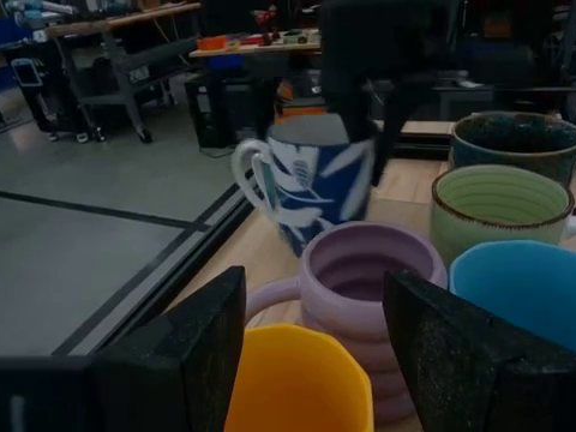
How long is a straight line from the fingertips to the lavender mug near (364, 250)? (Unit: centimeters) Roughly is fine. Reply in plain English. Around 15 centimetres to the lavender mug near (364, 250).
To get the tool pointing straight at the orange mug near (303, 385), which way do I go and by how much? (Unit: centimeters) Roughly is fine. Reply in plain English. The offset is 0 centimetres left and 10 centimetres down.
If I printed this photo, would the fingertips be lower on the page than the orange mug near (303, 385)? No.
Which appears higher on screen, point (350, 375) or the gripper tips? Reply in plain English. In the picture, the gripper tips appear higher than point (350, 375).
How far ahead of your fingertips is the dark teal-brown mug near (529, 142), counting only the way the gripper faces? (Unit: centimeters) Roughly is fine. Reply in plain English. Roughly 25 centimetres ahead of the tips.
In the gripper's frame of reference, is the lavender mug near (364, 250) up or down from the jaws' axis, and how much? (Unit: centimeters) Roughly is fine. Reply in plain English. In the gripper's own frame, the vertical correction needed to align with the lavender mug near (364, 250) is 5 centimetres down.
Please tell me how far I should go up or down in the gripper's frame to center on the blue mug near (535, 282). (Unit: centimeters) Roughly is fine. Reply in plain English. The TCP, moving up or down in the gripper's own frame to center on the blue mug near (535, 282), needs to go 6 centimetres down.
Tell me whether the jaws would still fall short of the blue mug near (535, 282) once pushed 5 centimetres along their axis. Yes.
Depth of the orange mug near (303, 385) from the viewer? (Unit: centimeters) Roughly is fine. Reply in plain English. Maybe 20 centimetres.
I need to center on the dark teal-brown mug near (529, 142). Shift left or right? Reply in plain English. Right for the dark teal-brown mug near (529, 142).
